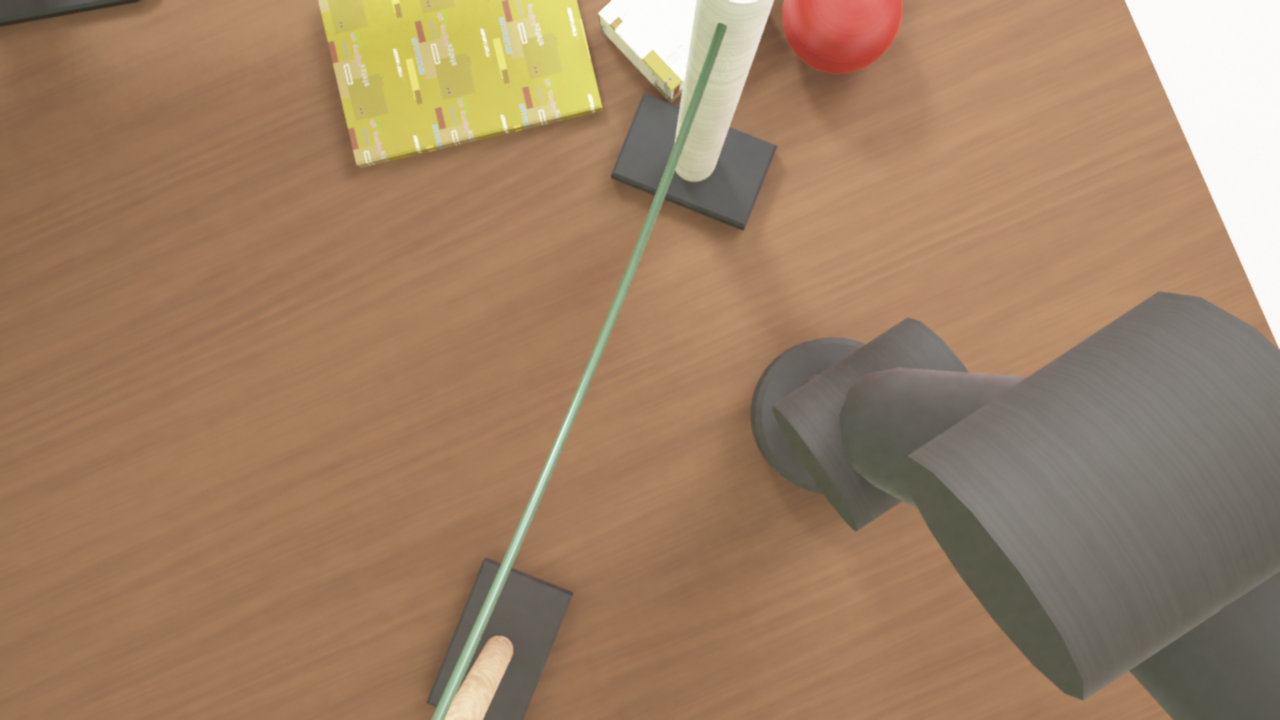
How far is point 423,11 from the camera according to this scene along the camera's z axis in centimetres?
66.8

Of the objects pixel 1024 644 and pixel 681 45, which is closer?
pixel 1024 644

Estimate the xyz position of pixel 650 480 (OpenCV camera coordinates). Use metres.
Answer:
(0.007, 0.082, 0.671)

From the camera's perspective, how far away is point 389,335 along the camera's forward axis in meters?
0.67

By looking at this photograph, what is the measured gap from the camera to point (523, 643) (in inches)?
25.73

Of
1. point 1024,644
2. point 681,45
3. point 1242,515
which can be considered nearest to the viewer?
point 1242,515

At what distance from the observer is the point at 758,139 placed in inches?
26.07

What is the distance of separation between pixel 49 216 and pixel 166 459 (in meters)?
0.18

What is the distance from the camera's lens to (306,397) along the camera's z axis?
0.67 meters

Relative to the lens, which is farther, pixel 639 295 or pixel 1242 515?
pixel 639 295

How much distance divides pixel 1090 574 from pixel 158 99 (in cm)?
66.2

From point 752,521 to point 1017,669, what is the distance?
205mm

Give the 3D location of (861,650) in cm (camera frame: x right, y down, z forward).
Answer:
(15.0, 19.7, 66.9)

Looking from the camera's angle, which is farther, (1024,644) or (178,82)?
(178,82)

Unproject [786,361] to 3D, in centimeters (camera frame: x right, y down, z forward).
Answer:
(9.5, 0.1, 63.8)

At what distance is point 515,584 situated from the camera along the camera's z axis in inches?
25.77

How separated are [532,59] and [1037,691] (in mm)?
548

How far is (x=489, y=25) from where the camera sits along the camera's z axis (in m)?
0.67

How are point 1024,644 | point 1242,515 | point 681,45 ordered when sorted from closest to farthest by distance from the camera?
1. point 1242,515
2. point 1024,644
3. point 681,45

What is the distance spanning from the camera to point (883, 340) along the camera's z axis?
0.51 meters

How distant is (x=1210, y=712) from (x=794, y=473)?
0.36 m

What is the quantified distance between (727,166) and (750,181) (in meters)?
0.02

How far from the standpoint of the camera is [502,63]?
26.26 inches
